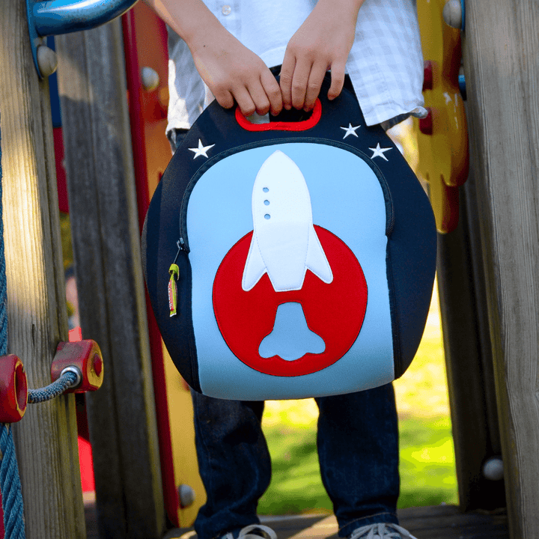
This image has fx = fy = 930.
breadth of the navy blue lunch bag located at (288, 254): 0.31 m
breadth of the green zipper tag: 0.01 m
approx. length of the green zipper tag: 0.05 m
